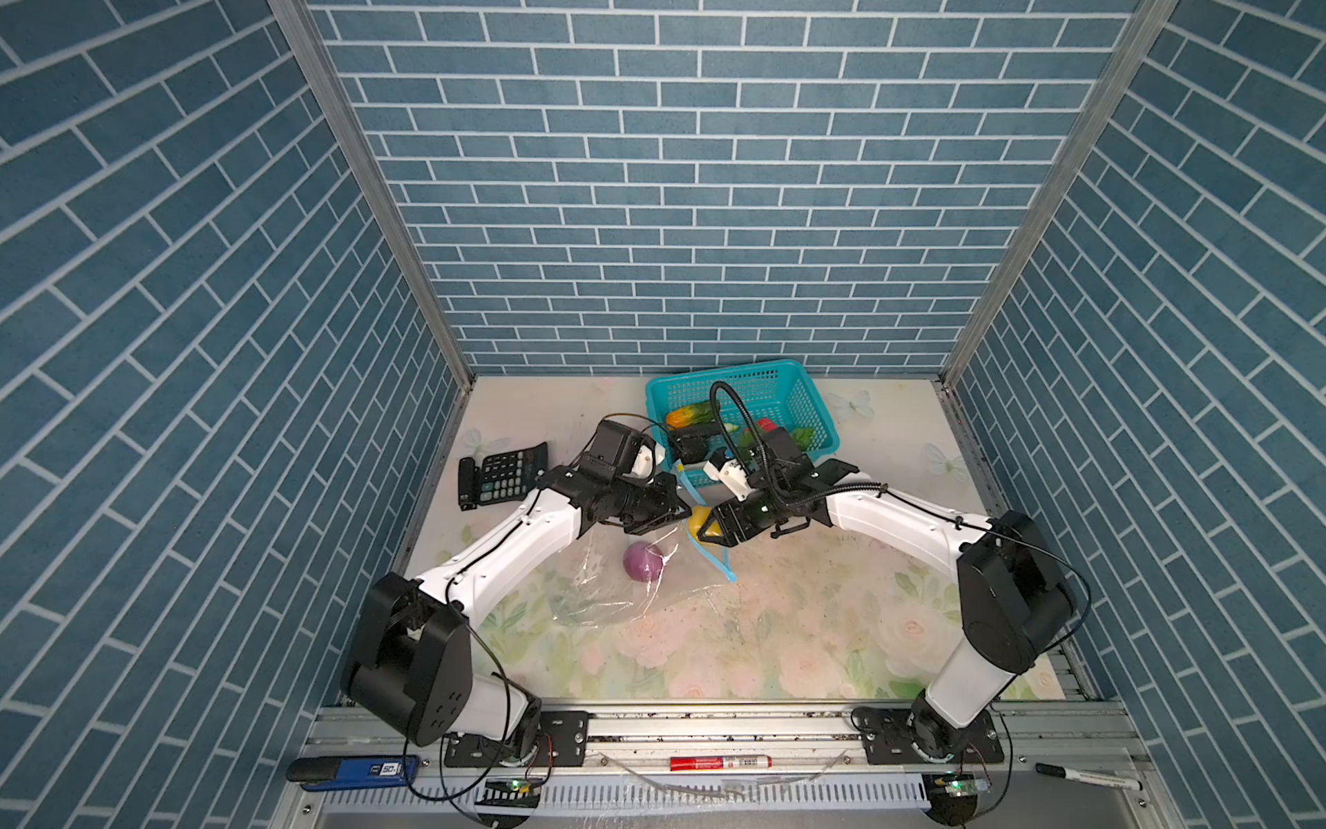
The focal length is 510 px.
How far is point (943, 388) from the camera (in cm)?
126.2
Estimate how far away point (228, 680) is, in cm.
62.0
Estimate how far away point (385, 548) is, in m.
0.95
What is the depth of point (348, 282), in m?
0.85
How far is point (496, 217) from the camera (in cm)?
95.3
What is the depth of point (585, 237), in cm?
98.6
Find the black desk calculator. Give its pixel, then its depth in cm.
(495, 468), 104.8 cm
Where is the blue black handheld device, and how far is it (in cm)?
(400, 772), 70.0 cm
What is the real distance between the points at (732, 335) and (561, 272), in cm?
40.0
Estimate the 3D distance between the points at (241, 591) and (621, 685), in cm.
52.4
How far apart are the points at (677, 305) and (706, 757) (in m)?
0.83
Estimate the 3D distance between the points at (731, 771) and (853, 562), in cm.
40.3
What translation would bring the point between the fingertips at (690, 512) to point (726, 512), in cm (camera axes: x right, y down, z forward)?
5.3, -0.9, -5.2
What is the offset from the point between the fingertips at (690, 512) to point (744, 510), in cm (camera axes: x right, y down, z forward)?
8.2, -1.2, -4.7
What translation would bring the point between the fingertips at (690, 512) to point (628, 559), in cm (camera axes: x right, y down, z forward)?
-10.6, 8.9, 5.0
